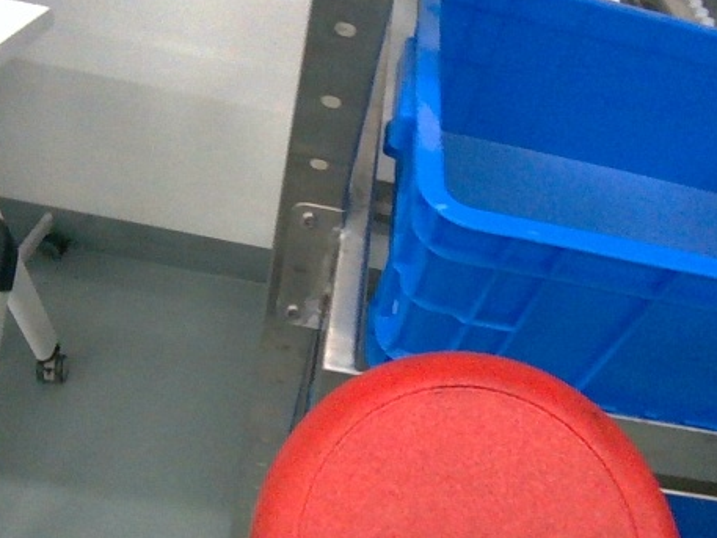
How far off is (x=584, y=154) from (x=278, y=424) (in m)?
0.427

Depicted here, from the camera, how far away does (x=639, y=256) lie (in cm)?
32.2

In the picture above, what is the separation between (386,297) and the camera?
0.406 meters

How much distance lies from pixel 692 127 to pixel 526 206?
0.194 meters

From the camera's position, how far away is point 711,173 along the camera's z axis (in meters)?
0.662

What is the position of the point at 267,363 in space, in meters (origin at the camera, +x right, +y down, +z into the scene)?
(-0.086, 0.089, 0.596)

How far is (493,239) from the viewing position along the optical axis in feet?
1.038

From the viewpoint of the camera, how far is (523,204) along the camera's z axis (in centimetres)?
59.7

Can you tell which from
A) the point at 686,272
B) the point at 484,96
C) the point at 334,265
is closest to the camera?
the point at 686,272

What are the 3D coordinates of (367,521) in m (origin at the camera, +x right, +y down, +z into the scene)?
(0.001, 0.028, 0.068)

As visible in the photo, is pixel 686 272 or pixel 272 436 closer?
pixel 686 272

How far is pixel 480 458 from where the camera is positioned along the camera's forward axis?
6.0cm

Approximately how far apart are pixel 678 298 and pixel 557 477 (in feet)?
1.080

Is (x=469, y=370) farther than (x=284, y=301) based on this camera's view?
No

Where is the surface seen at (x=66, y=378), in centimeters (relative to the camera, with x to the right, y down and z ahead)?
(-57.5, 21.7, 123.9)

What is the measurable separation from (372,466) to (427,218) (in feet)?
0.872

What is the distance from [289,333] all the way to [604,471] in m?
0.518

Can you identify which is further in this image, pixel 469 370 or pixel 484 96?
pixel 484 96

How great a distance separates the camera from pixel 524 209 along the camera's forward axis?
0.592 meters

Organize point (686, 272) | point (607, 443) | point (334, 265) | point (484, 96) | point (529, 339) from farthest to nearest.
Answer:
point (484, 96), point (334, 265), point (529, 339), point (686, 272), point (607, 443)

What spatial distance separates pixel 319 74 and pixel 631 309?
0.250m

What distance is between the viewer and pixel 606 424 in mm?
68

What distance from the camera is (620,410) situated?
1.439ft
